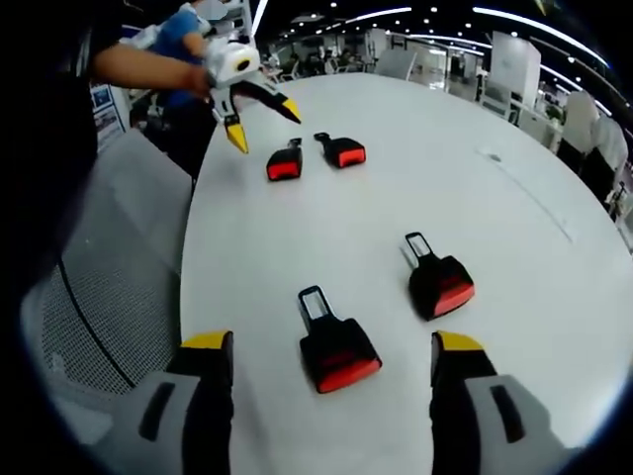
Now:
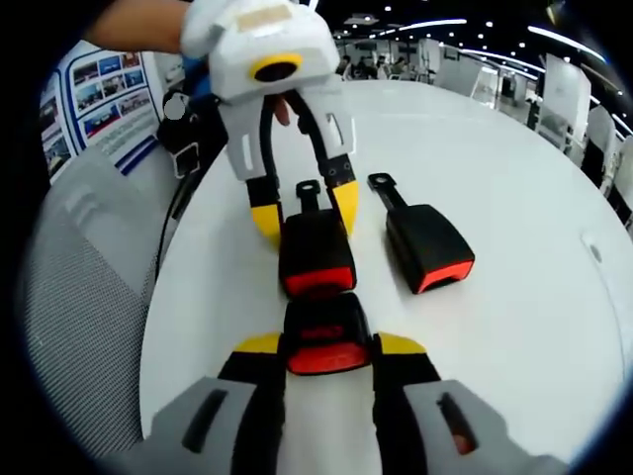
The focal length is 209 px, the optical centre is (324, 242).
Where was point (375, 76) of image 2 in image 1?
[322, 71]
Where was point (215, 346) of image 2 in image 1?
[242, 209]
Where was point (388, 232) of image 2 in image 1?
[325, 152]
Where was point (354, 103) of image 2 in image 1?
[303, 97]
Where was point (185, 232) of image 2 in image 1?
[204, 179]
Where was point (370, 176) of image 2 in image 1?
[315, 134]
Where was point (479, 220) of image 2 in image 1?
[379, 143]
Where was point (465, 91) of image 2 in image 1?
[402, 75]
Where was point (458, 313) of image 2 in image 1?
[364, 173]
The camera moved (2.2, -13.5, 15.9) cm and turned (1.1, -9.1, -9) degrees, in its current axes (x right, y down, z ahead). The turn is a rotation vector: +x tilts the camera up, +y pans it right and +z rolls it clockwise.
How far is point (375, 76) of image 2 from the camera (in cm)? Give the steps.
Same point in image 1: (322, 71)
Lens distortion: too large to triangulate
Depth ~ 379.1 cm
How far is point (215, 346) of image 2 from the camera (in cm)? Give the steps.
Same point in image 1: (242, 209)
Lens distortion: too large to triangulate
Depth ~ 12.9 cm
